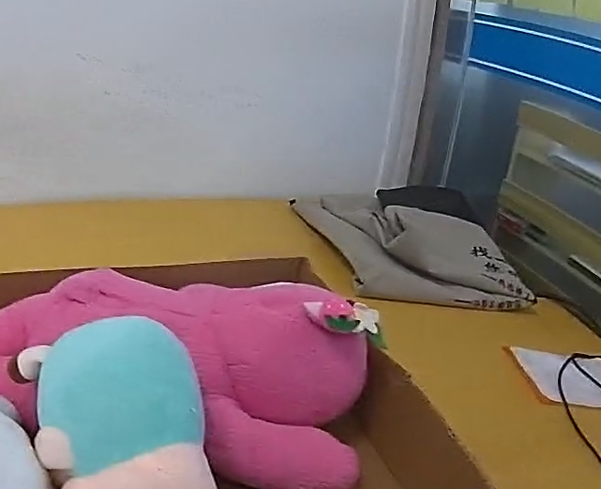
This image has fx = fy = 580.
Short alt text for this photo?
Plush toys in a cardboard box
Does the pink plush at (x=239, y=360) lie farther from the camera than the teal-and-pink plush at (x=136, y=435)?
Yes.
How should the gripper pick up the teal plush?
Squeeze its soft body gently and lift it straight up, clear of the other toys.
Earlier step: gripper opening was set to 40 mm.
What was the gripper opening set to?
The gripper opening was set to 40 mm.
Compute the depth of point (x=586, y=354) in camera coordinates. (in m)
0.708 m.
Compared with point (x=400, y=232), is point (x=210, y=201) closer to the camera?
No.
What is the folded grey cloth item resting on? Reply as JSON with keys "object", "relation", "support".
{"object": "folded grey cloth item", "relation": "on", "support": "yellow surface"}
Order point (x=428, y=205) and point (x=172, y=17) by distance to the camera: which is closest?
Point (x=172, y=17).
